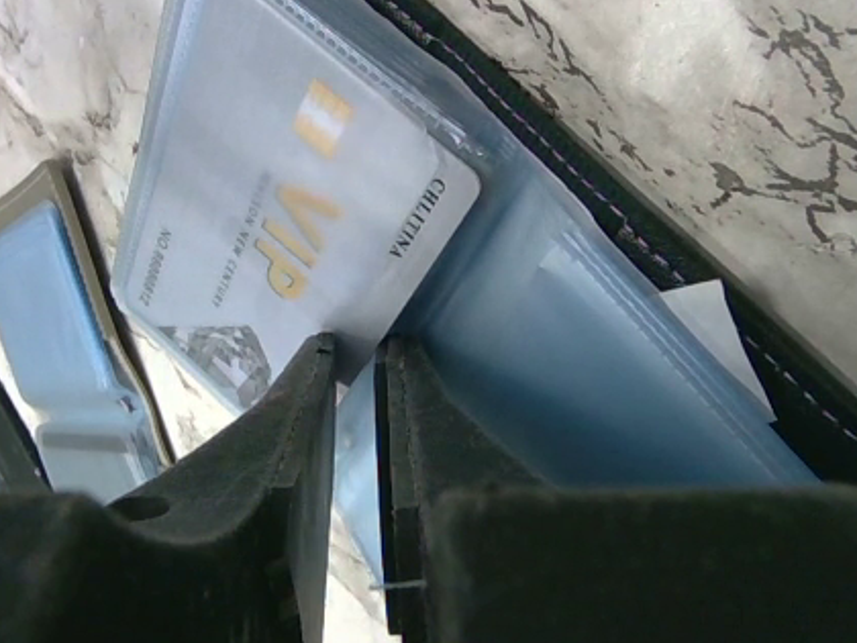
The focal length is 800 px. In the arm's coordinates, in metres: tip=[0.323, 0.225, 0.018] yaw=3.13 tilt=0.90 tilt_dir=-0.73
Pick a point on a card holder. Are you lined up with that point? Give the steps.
Card holder: pixel (831, 429)
Where the gripper would land if it went straight down: (373, 351)
Gap right in the image ≈ 0.077 m
Gap up in the image ≈ 0.014 m, ignoring height (the point only appears below the landing spot because of the viewpoint)
Image right, in the arm's axes = (cos(yaw), sin(yaw)) = (cos(3.13), sin(3.13)) = (-1.000, 0.012)
Image up, in the arm's axes = (-sin(yaw), cos(yaw)) = (-0.012, -1.000)
Move = gap right · image right + gap up · image up = 0.077 · (-1.000, 0.012) + 0.014 · (-0.012, -1.000) = (-0.077, -0.013) m
New position = tip + move = (0.323, 0.225) + (-0.077, -0.013) = (0.246, 0.212) m
Length of the move = √((-0.077)² + (-0.013)²) = 0.078 m
Lined up (within 0.02 m)? 0.078 ≥ 0.02, so no
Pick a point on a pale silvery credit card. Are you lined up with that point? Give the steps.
Pale silvery credit card: pixel (296, 209)
Where the gripper would land if it went straight down: (373, 351)
Gap right in the image ≈ -0.007 m
Gap up in the image ≈ 0.029 m
Image right, in the arm's axes = (cos(yaw), sin(yaw)) = (cos(3.13), sin(3.13)) = (-1.000, 0.012)
Image up, in the arm's axes = (-sin(yaw), cos(yaw)) = (-0.012, -1.000)
Move = gap right · image right + gap up · image up = -0.007 · (-1.000, 0.012) + 0.029 · (-0.012, -1.000) = (0.007, -0.029) m
New position = tip + move = (0.323, 0.225) + (0.007, -0.029) = (0.330, 0.196) m
Length of the move = √(0.007² + (-0.029)²) = 0.030 m
Lined up (within 0.02 m)? 0.030 ≥ 0.02, so no
